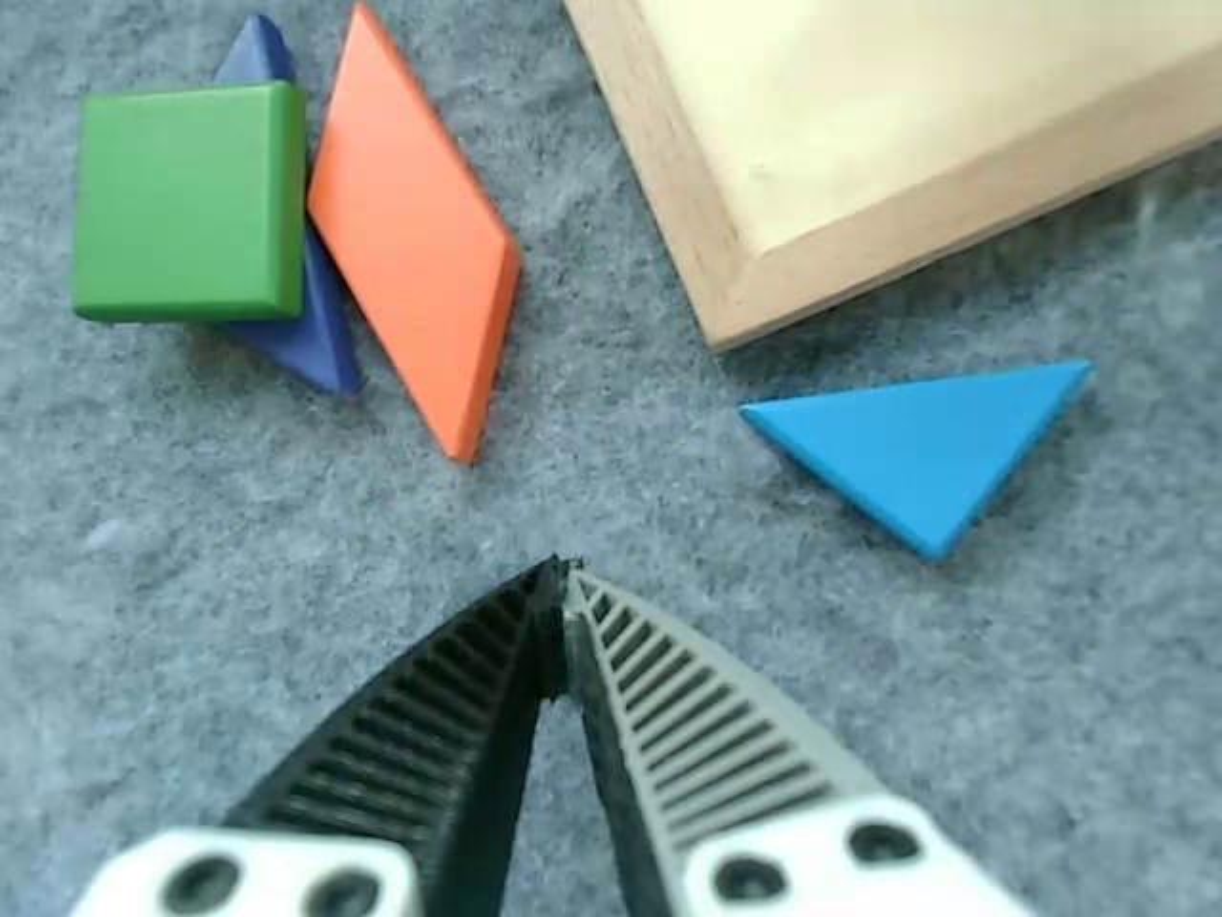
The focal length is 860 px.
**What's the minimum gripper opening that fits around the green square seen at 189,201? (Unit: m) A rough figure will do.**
around 0.03 meters

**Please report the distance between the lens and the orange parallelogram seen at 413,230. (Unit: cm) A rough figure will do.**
around 13 centimeters

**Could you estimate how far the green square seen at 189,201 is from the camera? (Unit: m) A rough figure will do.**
around 0.13 meters

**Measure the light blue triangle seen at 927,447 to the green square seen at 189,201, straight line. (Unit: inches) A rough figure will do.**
around 4 inches

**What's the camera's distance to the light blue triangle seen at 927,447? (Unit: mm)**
around 112 millimeters

